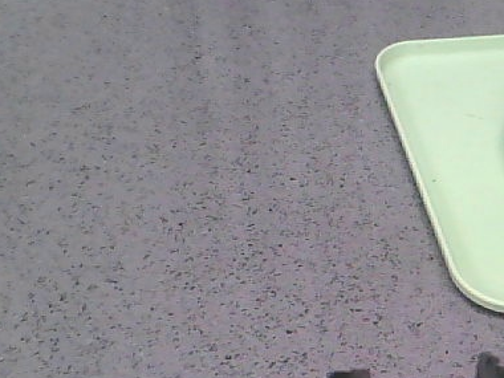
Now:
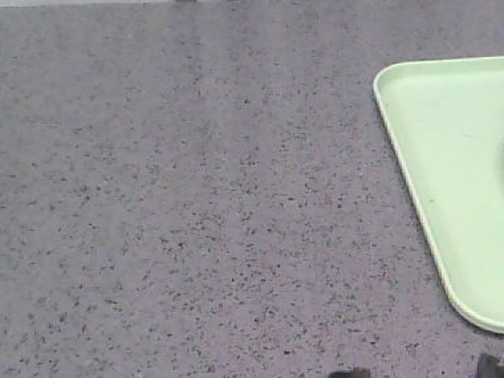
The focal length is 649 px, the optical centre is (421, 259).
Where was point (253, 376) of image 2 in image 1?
[256, 355]
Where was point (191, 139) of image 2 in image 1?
[191, 119]
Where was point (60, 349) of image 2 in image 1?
[60, 328]
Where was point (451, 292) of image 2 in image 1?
[454, 272]
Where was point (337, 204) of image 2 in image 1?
[339, 184]
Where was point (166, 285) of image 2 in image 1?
[167, 265]
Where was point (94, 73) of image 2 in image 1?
[93, 52]
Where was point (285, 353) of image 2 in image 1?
[287, 332]
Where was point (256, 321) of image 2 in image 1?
[258, 301]
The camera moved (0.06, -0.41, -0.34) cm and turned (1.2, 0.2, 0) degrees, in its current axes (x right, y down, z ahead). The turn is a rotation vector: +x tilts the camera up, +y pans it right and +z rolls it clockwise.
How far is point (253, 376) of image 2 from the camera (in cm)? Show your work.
Match in image 1: (256, 355)
Lens distortion: small
With the camera's turn undone = (256, 355) rotated by (-1.2, -0.2, 0) degrees = (253, 369)
Parallax in y = 369 - 376 = -7 px, too small to triangulate
Depth by eye ≈ 32.3 cm
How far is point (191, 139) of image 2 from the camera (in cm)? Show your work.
Match in image 1: (191, 119)
Lens distortion: small
With the camera's turn undone = (191, 119) rotated by (-1.2, -0.2, 0) degrees = (189, 133)
Parallax in y = 133 - 139 = -6 px, too small to triangulate
Depth by eye ≈ 44.9 cm
